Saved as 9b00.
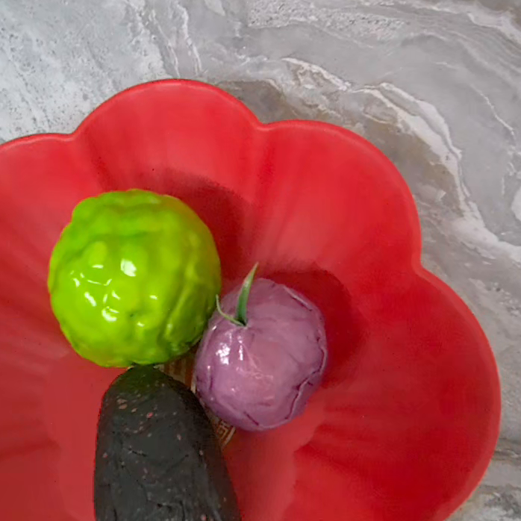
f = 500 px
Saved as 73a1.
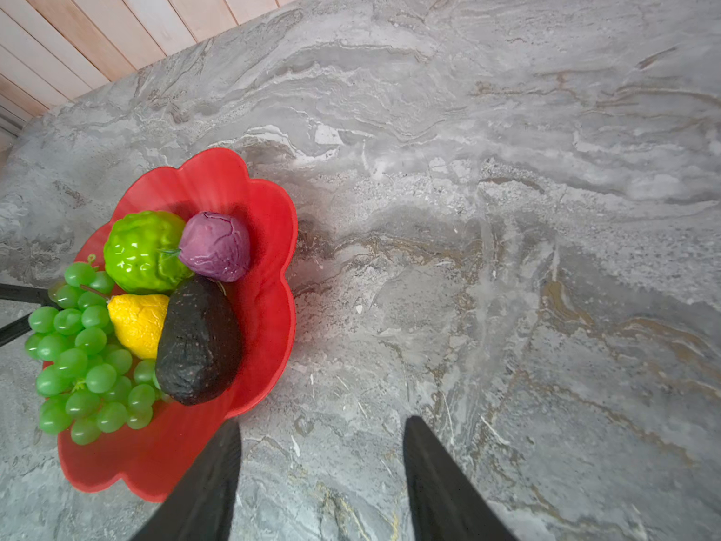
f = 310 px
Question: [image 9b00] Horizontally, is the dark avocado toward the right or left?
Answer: left

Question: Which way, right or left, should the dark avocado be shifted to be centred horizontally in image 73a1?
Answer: right

